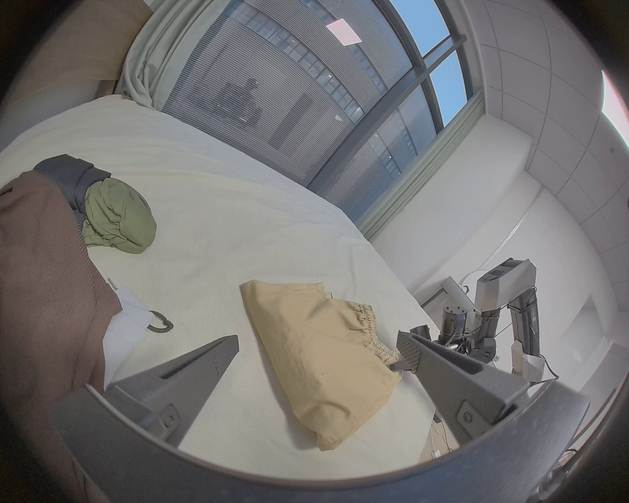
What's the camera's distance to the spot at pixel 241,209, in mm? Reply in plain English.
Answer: Maybe 414mm.
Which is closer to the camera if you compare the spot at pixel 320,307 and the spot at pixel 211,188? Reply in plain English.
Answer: That's the spot at pixel 320,307.
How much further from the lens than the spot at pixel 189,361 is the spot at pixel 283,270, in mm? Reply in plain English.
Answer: Something like 302mm.
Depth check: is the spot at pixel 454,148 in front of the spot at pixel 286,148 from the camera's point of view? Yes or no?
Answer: No.
